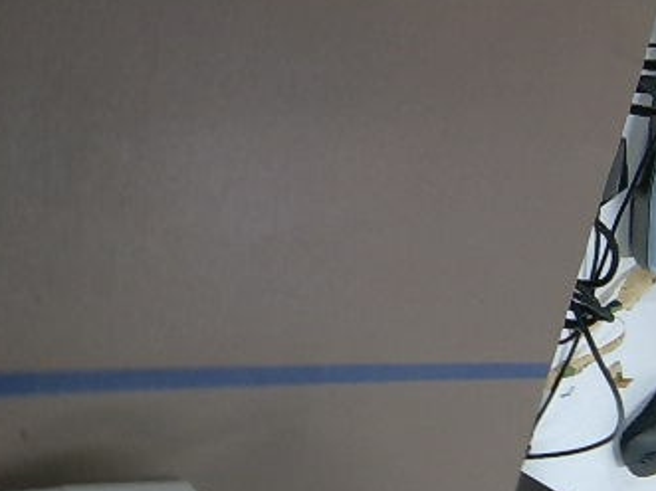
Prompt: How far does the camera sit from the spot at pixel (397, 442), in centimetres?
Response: 50.3

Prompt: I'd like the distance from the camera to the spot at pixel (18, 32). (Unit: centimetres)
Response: 30.0

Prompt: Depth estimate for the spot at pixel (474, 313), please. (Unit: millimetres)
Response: 513

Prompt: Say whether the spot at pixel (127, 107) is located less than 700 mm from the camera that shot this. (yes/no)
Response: yes

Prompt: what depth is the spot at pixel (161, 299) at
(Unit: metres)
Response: 0.373

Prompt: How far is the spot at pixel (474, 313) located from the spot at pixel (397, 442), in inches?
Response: 3.2

